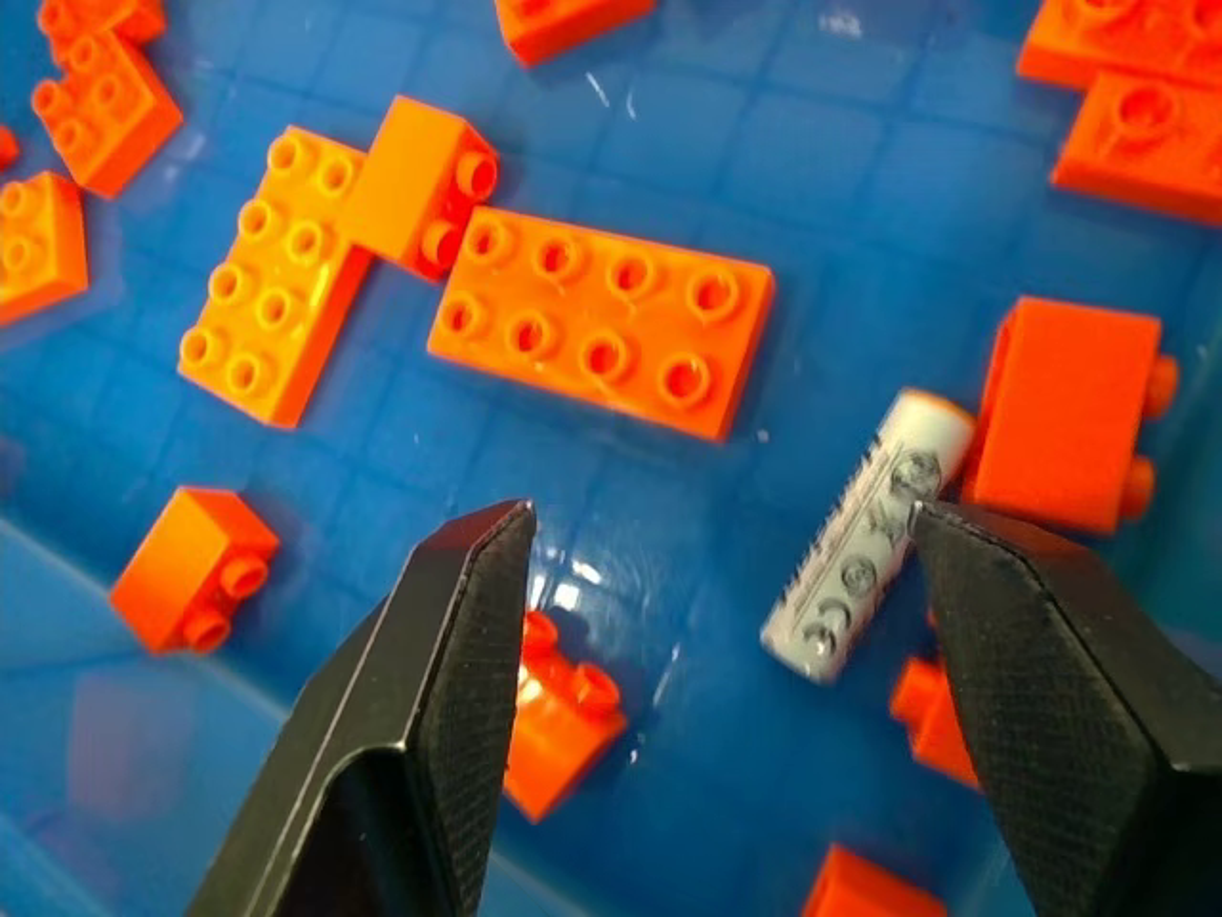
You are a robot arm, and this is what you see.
Tip to tip, the battery measures about 2 inches.
The battery appears at a camera distance of 5 inches.
